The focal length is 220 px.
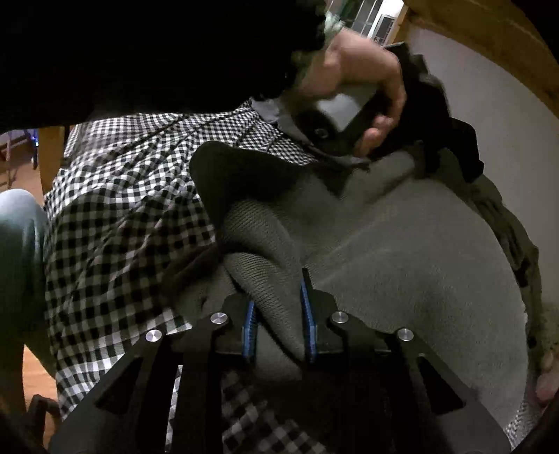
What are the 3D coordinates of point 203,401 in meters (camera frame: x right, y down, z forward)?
(-0.021, 0.048, 0.040)

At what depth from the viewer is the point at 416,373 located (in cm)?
4.7

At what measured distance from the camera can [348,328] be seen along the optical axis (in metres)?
0.072

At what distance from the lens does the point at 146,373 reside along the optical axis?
47 mm

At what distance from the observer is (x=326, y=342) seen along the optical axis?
0.068m

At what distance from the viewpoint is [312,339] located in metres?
0.070

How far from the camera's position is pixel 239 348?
0.219 feet

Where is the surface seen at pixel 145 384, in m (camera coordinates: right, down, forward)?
(-0.042, 0.049, 0.042)

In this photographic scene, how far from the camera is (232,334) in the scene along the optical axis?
0.074 m

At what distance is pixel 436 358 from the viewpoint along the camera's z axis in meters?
0.050

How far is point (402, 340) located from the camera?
6.3 centimetres

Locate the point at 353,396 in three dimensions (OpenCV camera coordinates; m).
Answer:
(0.020, 0.048, 0.043)
